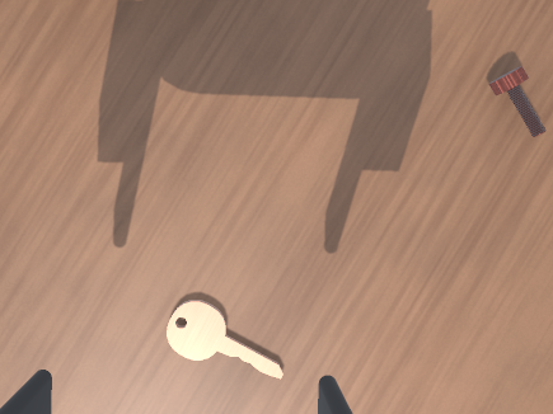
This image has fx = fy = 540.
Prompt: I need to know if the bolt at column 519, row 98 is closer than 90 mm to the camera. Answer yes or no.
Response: no

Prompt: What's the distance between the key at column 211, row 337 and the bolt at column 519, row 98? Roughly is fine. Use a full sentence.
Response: The segment joining the key at column 211, row 337 and the bolt at column 519, row 98 has a length of 137 mm.

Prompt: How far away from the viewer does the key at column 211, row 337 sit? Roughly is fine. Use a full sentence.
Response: The z-distance from the camera to the key at column 211, row 337 is 191 mm.

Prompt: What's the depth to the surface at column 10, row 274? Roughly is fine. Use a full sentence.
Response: By my estimate, the surface at column 10, row 274 is 188 mm from the camera.

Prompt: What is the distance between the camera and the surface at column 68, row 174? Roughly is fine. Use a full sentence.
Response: The distance from the camera to the surface at column 68, row 174 comes out to 189 mm.

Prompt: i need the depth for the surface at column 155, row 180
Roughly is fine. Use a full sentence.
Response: From where the picture was taken, the surface at column 155, row 180 is about 191 mm away.

